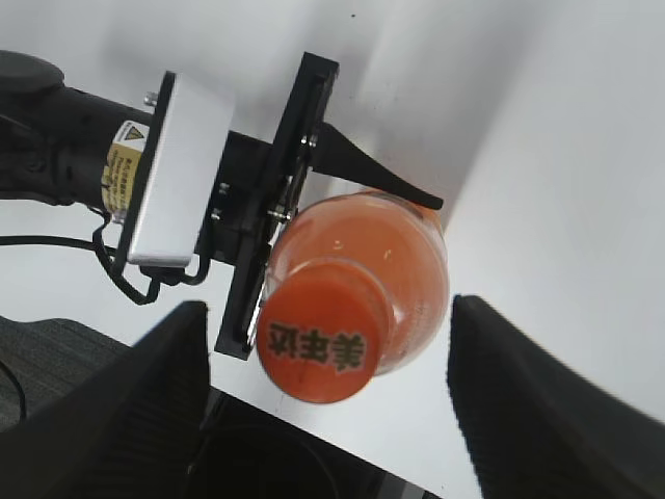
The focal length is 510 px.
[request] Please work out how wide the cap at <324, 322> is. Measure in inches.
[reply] 1.1 in.
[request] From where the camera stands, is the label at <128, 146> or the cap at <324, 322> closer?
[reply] The cap.
